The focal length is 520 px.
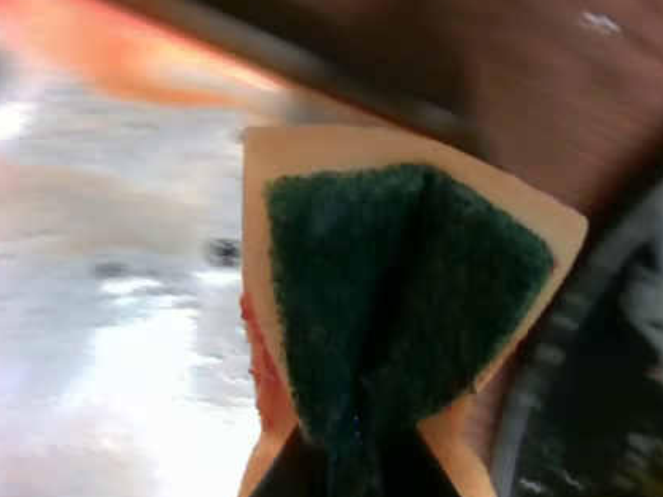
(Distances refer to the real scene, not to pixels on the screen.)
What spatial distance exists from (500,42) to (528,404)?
147 millimetres

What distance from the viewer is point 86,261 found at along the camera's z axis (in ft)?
0.625

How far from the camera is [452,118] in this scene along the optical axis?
7.85 inches

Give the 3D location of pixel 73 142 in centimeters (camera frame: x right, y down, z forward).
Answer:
(-8.8, -3.7, 18.0)

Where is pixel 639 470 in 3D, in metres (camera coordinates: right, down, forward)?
(0.143, 0.103, 0.231)

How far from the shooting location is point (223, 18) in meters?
0.183

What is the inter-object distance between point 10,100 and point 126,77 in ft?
0.125

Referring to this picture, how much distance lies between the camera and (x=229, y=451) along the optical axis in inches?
7.97

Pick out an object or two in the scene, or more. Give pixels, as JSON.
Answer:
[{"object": "green-and-tan sponge", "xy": [396, 280]}]

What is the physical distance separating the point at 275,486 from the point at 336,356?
0.077 ft

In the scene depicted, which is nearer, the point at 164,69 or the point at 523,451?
the point at 164,69

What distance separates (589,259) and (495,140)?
0.208 feet

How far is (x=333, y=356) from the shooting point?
0.272 feet

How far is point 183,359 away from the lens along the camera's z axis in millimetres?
198

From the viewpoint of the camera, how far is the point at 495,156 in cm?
20.3

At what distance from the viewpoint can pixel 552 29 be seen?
0.197 m
